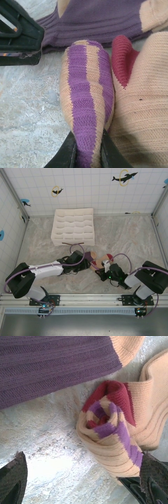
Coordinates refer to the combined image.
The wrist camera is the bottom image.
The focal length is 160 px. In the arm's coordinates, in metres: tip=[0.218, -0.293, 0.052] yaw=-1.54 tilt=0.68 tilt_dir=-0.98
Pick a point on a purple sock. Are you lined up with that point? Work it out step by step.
Purple sock: at (24, 360)
Where the gripper would land if lowered straight down: (52, 441)
Gap right in the picture: about -0.021 m
Gap up in the picture: about 0.061 m
Picture right, in the arm's axes = (cos(yaw), sin(yaw)) = (cos(-1.54), sin(-1.54)) = (0.031, -1.000)
Picture up, in the arm's axes = (-sin(yaw), cos(yaw)) = (1.000, 0.031)
Move = gap right * picture right + gap up * picture up = -0.021 * (0.031, -1.000) + 0.061 * (1.000, 0.031) = (0.060, 0.023) m
New position = tip + move = (0.218, -0.293) + (0.060, 0.023) = (0.278, -0.270) m
Length of the move = sqrt(0.060^2 + 0.023^2) = 0.064 m
Lined up (within 0.02 m)? 0.064 >= 0.02, so no
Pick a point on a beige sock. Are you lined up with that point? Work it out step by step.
Beige sock: at (157, 402)
Where the gripper would land if lowered straight down: (52, 441)
Gap right in the picture: about 0.125 m
Gap up in the picture: about 0.024 m
Picture right, in the arm's axes = (cos(yaw), sin(yaw)) = (cos(-1.54), sin(-1.54)) = (0.031, -1.000)
Picture up, in the arm's axes = (-sin(yaw), cos(yaw)) = (1.000, 0.031)
Move = gap right * picture right + gap up * picture up = 0.125 * (0.031, -1.000) + 0.024 * (1.000, 0.031) = (0.028, -0.124) m
New position = tip + move = (0.218, -0.293) + (0.028, -0.124) = (0.246, -0.417) m
Length of the move = sqrt(0.028^2 + (-0.124)^2) = 0.127 m
Lined up (within 0.02 m)? 0.127 >= 0.02, so no
